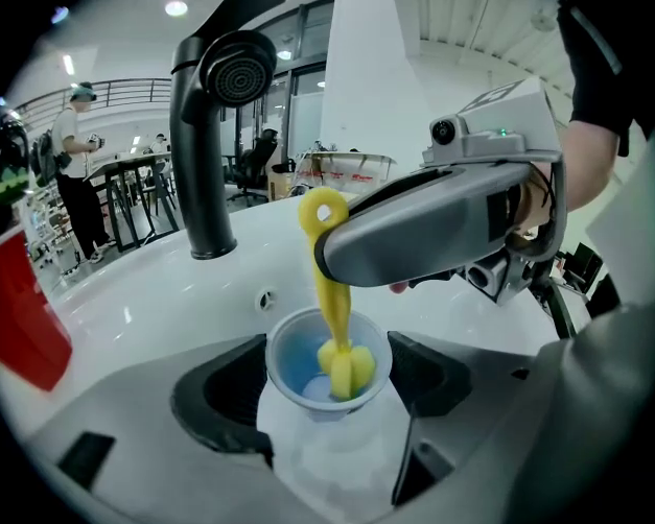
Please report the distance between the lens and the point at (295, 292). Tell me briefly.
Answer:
I'd estimate 14.0 cm.
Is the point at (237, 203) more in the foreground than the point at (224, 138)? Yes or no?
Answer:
Yes.
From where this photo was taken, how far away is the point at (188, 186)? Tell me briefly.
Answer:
9.4 cm or so.
